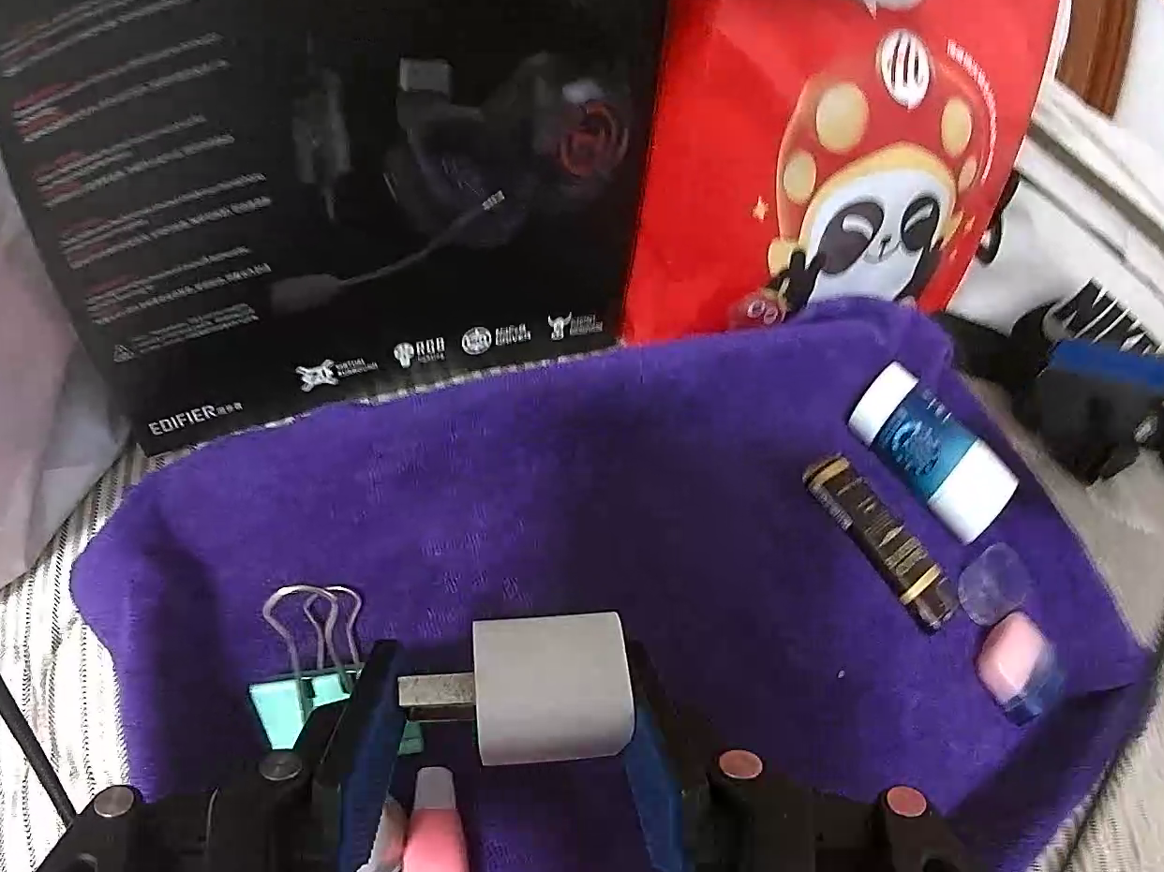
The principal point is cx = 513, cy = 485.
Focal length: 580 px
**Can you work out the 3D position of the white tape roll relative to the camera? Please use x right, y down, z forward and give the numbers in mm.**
(7, 30, 98)

